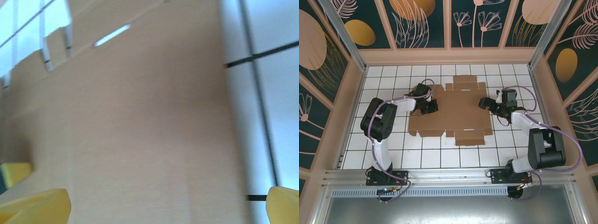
Determine the axial distance between the fingertips and the cardboard @ column 142, row 132. Reply in plain English.
=> 4.1 inches along the approach axis.
side-to-side offset of the cardboard @ column 142, row 132 from fingertips
Reply in plain English.
=> Roughly 0.9 inches to the left.
